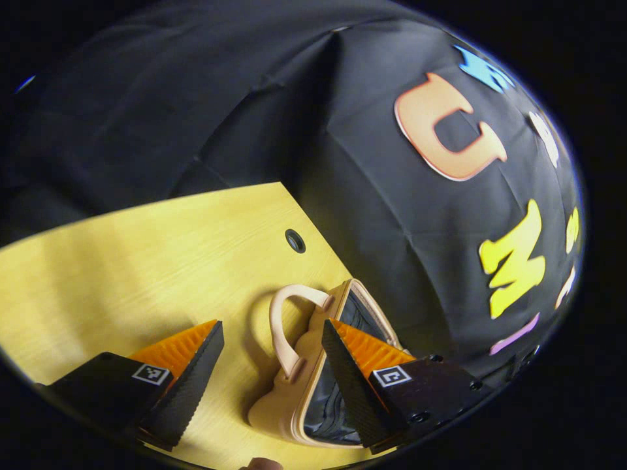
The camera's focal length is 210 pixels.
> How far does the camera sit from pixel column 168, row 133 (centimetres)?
32.2 cm
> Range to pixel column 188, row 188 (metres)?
0.512 m
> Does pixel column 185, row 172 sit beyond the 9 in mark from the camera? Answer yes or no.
yes
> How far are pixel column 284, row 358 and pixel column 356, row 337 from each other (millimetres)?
71 mm
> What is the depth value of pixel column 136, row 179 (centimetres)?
36.0 cm
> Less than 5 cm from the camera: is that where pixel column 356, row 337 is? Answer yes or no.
no
